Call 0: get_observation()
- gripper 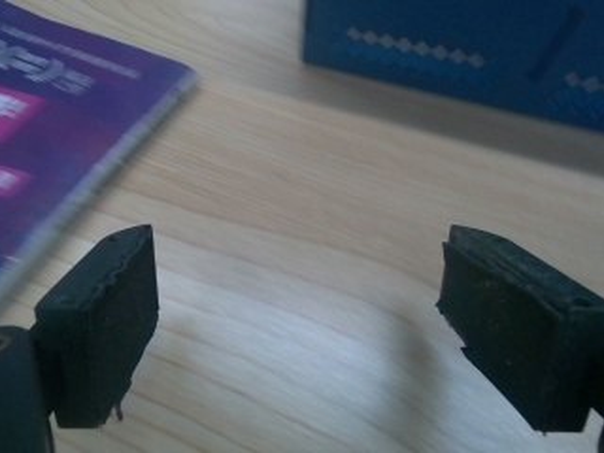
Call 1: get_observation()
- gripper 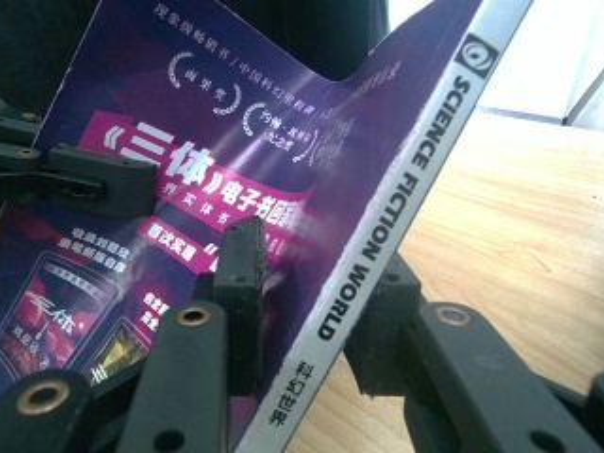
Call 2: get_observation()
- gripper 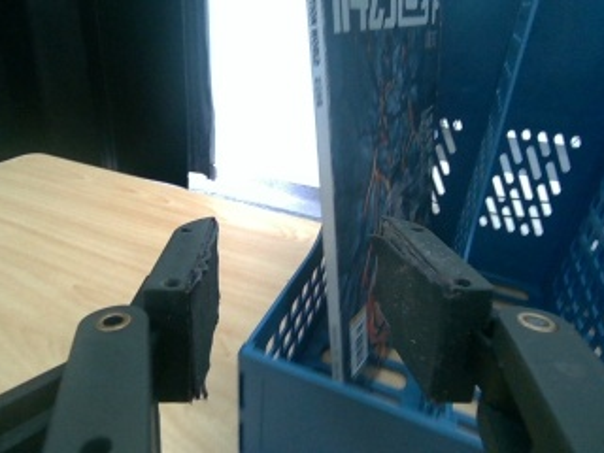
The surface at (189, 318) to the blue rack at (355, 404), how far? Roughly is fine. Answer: ~115 mm
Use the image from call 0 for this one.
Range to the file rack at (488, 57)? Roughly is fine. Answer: ~149 mm
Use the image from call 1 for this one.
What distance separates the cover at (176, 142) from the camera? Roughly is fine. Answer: ~168 mm
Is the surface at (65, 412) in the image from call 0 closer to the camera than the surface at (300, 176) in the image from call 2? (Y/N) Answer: Y
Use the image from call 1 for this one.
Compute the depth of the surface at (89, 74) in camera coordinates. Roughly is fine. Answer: ~158 mm
